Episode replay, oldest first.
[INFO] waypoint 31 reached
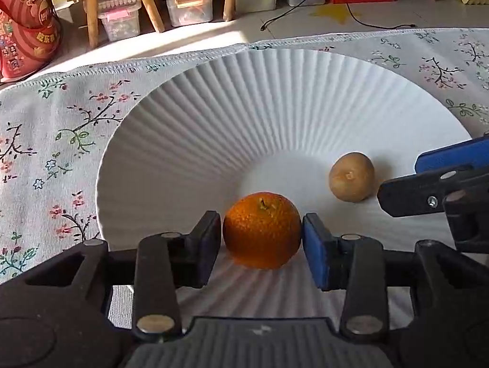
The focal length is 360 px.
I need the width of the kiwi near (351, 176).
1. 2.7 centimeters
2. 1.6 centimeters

1.

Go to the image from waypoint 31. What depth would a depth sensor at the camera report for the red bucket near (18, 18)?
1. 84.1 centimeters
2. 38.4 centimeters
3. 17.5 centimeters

1.

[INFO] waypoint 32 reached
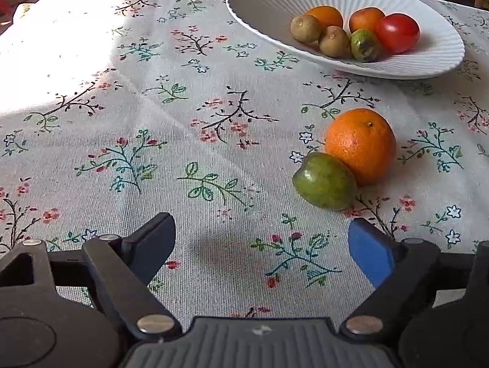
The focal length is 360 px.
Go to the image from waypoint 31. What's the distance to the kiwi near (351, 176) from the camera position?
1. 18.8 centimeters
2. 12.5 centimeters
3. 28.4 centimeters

1.

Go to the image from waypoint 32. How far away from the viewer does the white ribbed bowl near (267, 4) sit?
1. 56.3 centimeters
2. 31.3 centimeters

2.

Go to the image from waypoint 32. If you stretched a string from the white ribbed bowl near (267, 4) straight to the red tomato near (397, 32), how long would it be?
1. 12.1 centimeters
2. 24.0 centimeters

1.

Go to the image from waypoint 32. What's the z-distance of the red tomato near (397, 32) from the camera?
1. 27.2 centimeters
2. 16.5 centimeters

1.

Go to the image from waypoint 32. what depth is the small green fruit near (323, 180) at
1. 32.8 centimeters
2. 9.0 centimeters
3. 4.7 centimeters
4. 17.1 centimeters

4.

